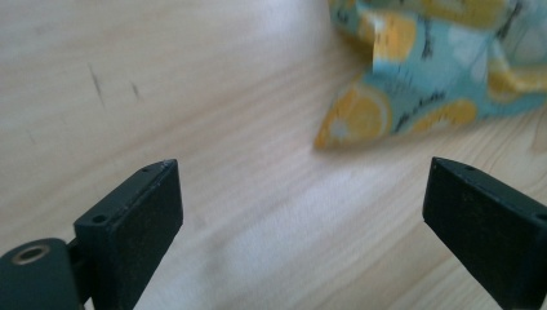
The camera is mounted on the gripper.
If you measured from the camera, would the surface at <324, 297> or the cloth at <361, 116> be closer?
surface at <324, 297>
